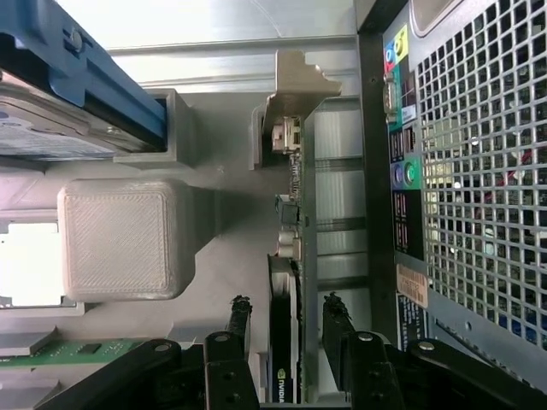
### Tell me which of the surface at 419,109 and the surface at 55,244 sits nearer to the lens.
surface at 419,109

### Looking at this photo, is the surface at 173,176 farther from the camera than the surface at 501,111? Yes or no?
Yes

### Which is farther out, the surface at 375,250 or the surface at 152,391?
surface at 375,250

### camera to the surface at 42,312 distance pls
I need it in cm. Number only.
20.1

### The surface at 419,109 is how far from the surface at 173,176? I need it in cm. Number only.
14.6

